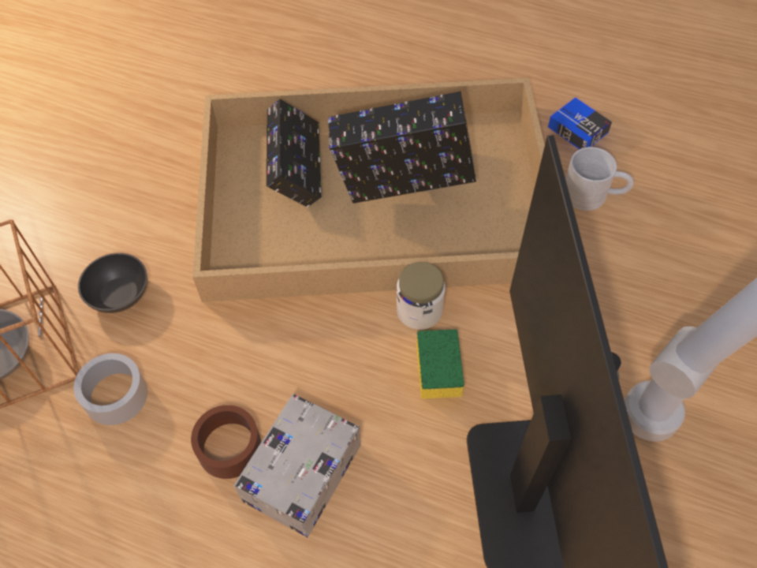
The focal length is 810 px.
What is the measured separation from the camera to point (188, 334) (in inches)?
51.14

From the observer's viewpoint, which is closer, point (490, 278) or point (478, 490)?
point (478, 490)

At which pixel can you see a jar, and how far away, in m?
(420, 295), 1.224 m

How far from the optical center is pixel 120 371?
125.8 cm

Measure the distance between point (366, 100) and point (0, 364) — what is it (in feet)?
2.55

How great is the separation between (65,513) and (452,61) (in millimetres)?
1092

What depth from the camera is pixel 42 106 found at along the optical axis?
1576 mm

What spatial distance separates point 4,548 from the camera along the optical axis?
1.12 meters

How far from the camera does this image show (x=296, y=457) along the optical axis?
1111 mm

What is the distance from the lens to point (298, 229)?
1.41 metres

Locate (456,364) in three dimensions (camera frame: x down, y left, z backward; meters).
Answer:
(0.122, -0.119, -1.221)

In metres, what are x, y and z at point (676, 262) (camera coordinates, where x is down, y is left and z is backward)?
(-0.037, -0.506, -1.366)

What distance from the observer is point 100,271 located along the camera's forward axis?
1343 mm

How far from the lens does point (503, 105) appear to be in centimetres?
154.0

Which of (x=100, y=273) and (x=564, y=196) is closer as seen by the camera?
(x=564, y=196)

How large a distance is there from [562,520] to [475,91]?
0.83m

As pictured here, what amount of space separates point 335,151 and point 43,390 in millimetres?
582

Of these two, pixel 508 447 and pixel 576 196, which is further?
pixel 576 196
